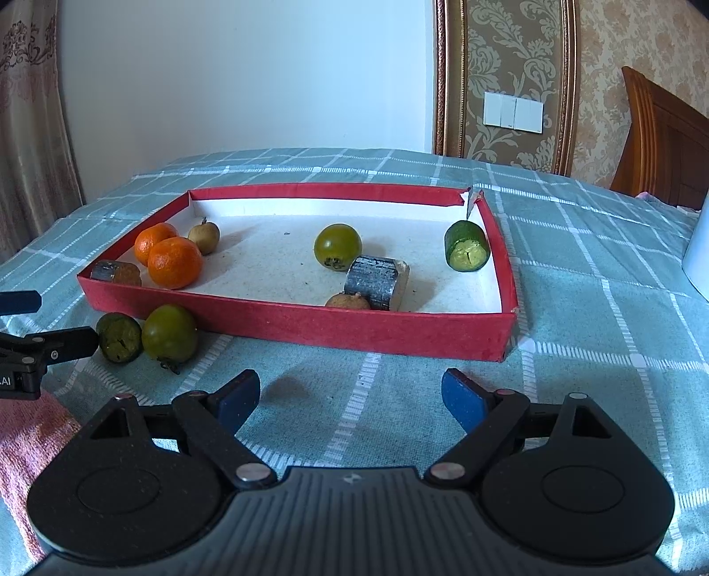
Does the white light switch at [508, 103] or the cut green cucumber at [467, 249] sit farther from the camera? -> The white light switch.
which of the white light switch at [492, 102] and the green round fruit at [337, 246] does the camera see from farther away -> The white light switch.
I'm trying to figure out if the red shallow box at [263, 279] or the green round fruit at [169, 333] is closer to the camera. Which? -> The green round fruit.
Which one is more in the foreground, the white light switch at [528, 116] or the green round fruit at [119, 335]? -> The green round fruit.
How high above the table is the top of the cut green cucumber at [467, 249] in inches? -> 1.3 inches.
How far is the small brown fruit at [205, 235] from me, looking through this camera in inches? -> 10.4 inches.
